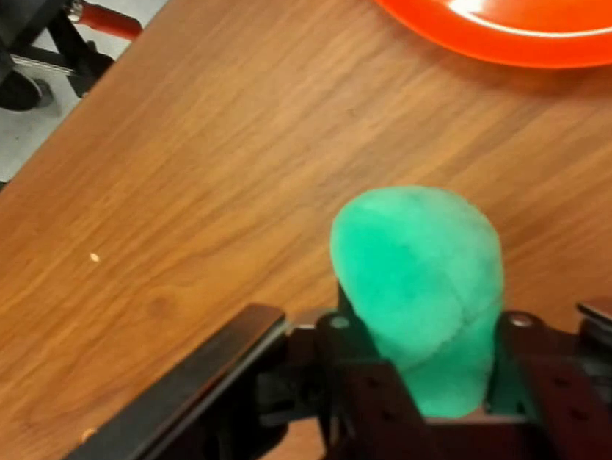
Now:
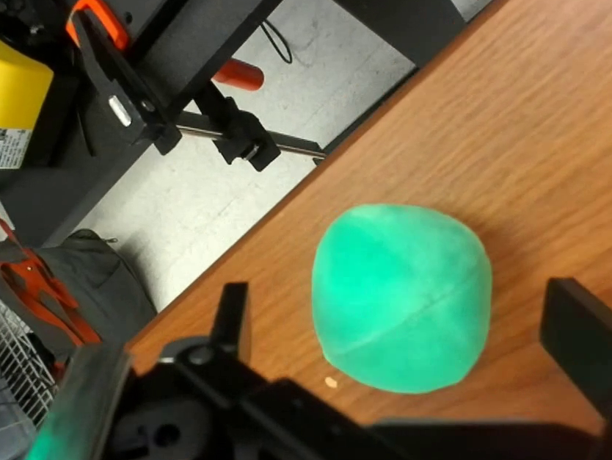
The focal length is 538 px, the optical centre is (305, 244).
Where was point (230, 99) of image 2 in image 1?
[91, 43]
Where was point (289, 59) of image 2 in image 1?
hidden
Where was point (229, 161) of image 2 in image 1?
[79, 94]
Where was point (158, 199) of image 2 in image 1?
hidden
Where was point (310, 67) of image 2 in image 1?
hidden
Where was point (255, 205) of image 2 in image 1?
hidden
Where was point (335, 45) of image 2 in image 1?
hidden
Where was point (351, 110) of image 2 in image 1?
hidden
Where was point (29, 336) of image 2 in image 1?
out of view
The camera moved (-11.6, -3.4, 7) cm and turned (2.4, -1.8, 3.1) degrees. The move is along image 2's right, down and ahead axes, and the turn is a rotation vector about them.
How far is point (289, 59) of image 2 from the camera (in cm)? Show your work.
In image 1: hidden, so can't triangulate
Depth ≈ 95.3 cm
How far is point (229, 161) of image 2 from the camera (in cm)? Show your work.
In image 1: (79, 94)
Lens distortion: small
Corrected for the turn = (79, 94) rotated by (-2.4, 1.8, -3.1) degrees = (94, 131)
Parallax in x = 94 − 229 = -135 px
Pixels from centre = 94 − 305 = -211 px
Depth = (focal length × move right − pixels from centre × move ahead) ÷ parallax = (538 × (-11.6) − (-211) × 7) ÷ (-135) = (-6240.8 − (-1477)) ÷ (-135) = -4763.8 ÷ (-135) = 35.3 cm
